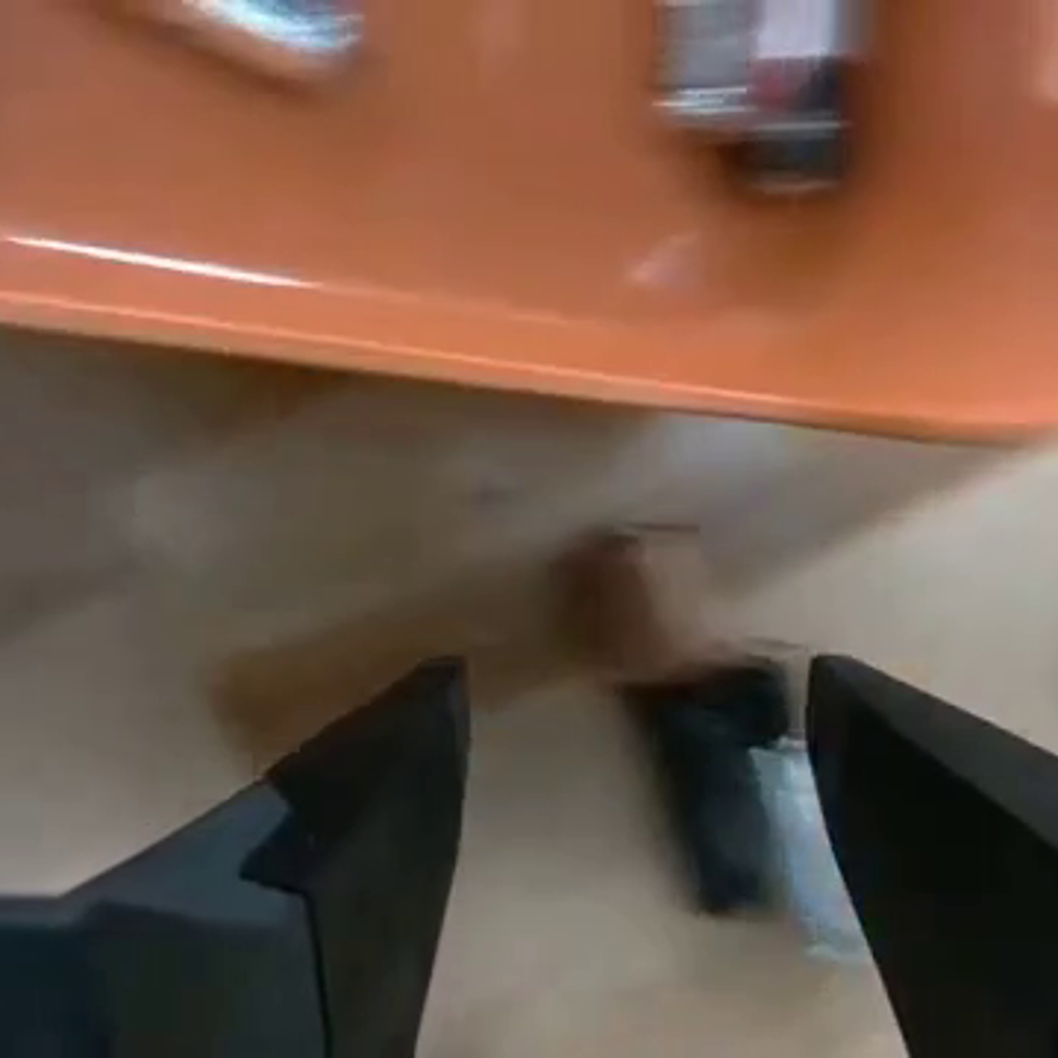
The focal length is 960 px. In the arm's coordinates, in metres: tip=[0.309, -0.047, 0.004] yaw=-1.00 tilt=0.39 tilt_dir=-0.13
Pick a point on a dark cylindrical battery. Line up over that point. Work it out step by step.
Dark cylindrical battery: at (703, 780)
Spot straight below the gripper: (608, 676)
Offset right in the picture ≈ 0.011 m
Offset up in the picture ≈ -0.013 m
Picture right, in the arm's axes = (cos(yaw), sin(yaw)) = (cos(-1.00), sin(-1.00)) = (0.540, -0.841)
Picture up, in the arm's axes = (-sin(yaw), cos(yaw)) = (0.841, 0.540)
Move = offset right × picture right + offset up × picture up = 0.011 × (0.540, -0.841) + (-0.013) × (0.841, 0.540) = (-0.005, -0.016) m
Target = tip + move = (0.309, -0.047) + (-0.005, -0.016) = (0.304, -0.063) m
Length of the move = √((-0.005)² + (-0.016)²) = 0.017 m
Lined up to begin with (within 0.02 m)? 0.017 < 0.02, so yes
